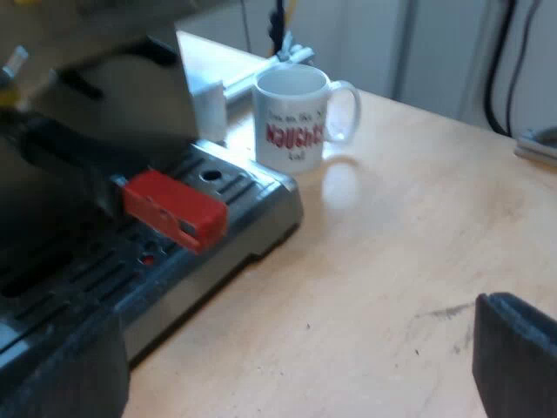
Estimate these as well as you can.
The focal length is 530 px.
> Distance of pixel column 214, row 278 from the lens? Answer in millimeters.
Its depth is about 421 millimeters.
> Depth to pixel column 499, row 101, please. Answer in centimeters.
Its depth is about 140.7 centimeters.
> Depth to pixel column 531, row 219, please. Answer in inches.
21.0 inches from the camera.
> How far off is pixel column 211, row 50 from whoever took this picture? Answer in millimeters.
It's about 858 millimeters away.
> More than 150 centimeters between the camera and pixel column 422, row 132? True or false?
false
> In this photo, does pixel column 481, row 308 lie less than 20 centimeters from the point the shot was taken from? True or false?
true
